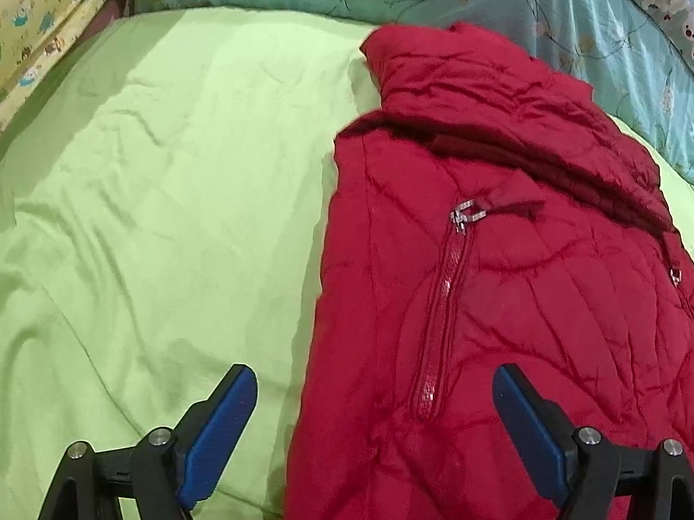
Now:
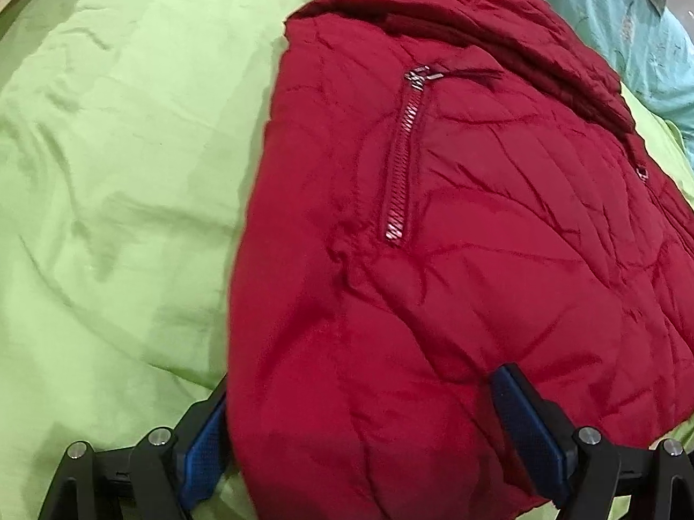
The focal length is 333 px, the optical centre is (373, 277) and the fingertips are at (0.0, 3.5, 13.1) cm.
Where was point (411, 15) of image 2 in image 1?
[458, 135]
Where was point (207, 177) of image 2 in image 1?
[262, 330]
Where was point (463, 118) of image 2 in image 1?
[501, 266]
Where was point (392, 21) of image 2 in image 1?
[439, 143]
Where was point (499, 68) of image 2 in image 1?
[540, 196]
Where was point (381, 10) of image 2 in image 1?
[428, 130]
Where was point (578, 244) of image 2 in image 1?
[594, 391]
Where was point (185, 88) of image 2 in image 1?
[238, 214]
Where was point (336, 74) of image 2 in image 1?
[382, 236]
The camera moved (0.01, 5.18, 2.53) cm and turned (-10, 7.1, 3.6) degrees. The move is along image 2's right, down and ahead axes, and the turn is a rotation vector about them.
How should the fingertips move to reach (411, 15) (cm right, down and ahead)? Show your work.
Same point in image 1: (458, 135)
Lens distortion: too large to triangulate
Estimated depth ≈ 20.9 cm
Right of the camera ≈ 3.1 cm
Down from the camera ≈ -21.5 cm
From the fingertips = (right, down, depth) - fingertips = (3.1, -21.5, 20.9) - (0.0, 3.5, 13.1) = (3.1, -25.0, 7.8) cm
Between the fingers? no
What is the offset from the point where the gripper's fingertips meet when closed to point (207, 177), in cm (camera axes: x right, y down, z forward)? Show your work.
Same point in image 1: (262, 330)
Lens distortion: too large to triangulate
Estimated depth ≈ 14.3 cm
Right of the camera ≈ -8.2 cm
Down from the camera ≈ -4.9 cm
From the fingertips = (right, down, depth) - fingertips = (-8.2, -4.9, 14.3) - (0.0, 3.5, 13.1) = (-8.2, -8.4, 1.2) cm
Between the fingers? no
